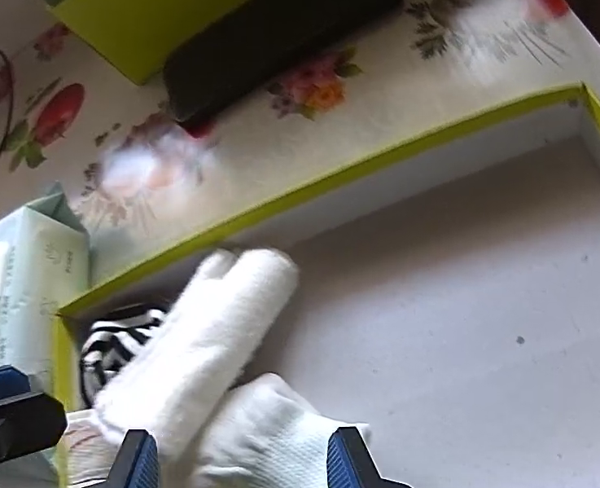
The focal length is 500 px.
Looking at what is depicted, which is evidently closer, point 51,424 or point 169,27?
point 51,424

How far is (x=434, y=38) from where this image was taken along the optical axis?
25.4 centimetres

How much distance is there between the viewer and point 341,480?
101 millimetres

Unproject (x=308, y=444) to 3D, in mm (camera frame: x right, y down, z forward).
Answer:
(4, 70, 167)

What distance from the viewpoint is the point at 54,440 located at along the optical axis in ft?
0.45

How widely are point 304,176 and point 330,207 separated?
41 millimetres

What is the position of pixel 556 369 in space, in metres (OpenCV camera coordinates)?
(0.097, 0.043, 0.166)

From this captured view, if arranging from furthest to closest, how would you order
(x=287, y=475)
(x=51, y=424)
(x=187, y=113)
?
(x=187, y=113) → (x=287, y=475) → (x=51, y=424)

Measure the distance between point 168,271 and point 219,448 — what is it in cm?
9.5

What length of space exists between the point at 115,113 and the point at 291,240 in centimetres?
20.8

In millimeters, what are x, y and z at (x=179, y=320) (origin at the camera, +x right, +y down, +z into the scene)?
(-51, 32, 206)

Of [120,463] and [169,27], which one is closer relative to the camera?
[120,463]

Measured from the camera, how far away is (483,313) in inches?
7.34

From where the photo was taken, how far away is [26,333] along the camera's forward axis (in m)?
0.23

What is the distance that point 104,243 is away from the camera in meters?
0.30

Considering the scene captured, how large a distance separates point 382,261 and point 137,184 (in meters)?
0.18

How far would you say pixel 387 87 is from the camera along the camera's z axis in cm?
25.4

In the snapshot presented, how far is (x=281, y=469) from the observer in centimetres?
16.4

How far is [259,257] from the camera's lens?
0.21m

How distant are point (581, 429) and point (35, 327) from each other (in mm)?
257

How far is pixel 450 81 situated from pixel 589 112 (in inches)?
3.20

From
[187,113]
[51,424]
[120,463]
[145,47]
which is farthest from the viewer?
[145,47]

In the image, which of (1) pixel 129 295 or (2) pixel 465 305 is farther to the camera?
(1) pixel 129 295
